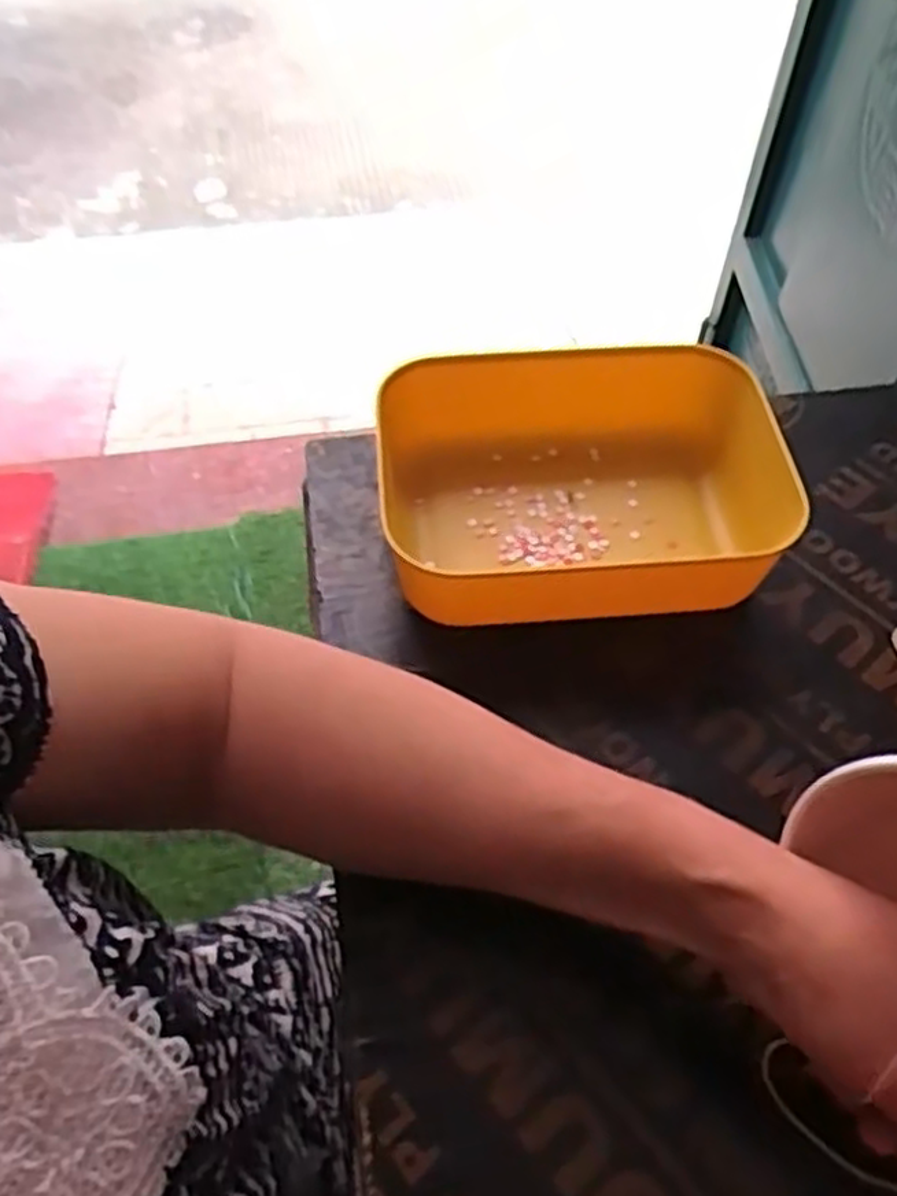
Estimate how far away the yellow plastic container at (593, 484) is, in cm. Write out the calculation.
Edges: (380, 511), (803, 482)
Actual size ≈ 21.0 cm
Apparent size = √((803 - 380)² + (511 - 482)²) = 424 px
Focal length ≈ 910 px
Distance from the camera = focal length × actual size / apparent size = 910 × 21.0 / 424 = 45.1 cm
